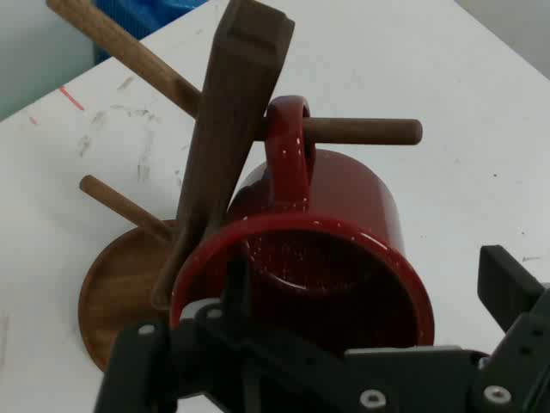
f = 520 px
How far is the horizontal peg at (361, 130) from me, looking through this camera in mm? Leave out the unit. 187
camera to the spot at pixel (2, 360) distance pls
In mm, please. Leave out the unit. 371
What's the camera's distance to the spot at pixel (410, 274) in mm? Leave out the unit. 178
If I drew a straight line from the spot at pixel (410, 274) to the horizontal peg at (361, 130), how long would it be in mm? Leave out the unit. 54
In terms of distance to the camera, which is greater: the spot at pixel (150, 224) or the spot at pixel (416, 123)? spot at pixel (150, 224)
